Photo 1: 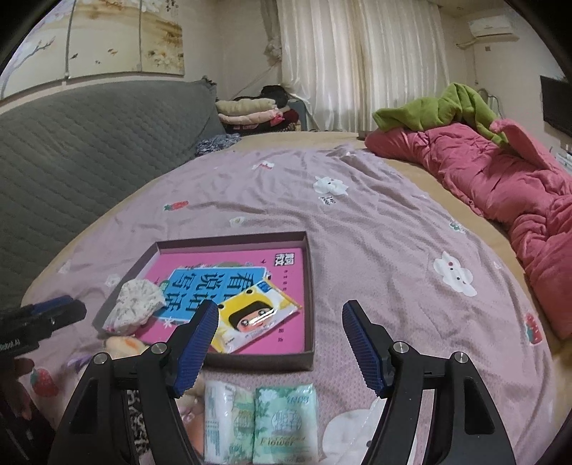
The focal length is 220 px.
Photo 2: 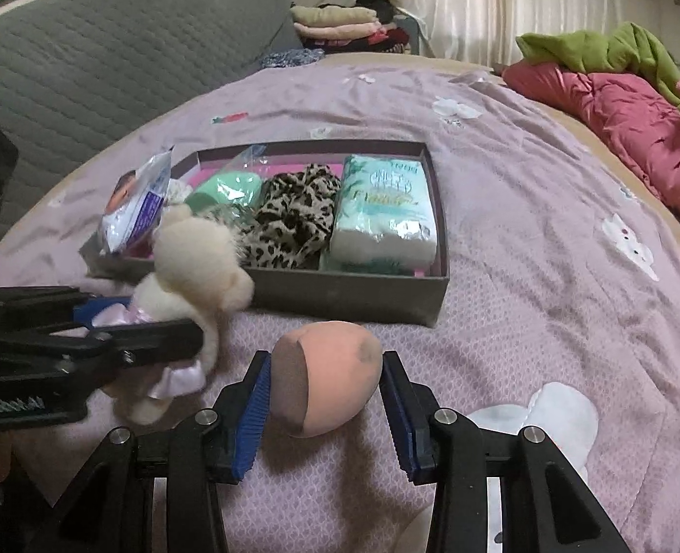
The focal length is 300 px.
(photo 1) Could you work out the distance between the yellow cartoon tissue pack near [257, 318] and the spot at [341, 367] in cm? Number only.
10.7

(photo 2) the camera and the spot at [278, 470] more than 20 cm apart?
no

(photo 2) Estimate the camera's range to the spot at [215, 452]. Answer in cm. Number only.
6.5

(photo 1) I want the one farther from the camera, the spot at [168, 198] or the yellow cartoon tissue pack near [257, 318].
spot at [168, 198]

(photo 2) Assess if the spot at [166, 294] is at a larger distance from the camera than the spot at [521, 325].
no

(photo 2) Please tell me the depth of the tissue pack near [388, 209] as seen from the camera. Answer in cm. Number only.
15.0

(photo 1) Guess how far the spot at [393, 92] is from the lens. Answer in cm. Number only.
197.2

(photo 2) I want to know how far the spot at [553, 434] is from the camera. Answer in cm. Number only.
11.1

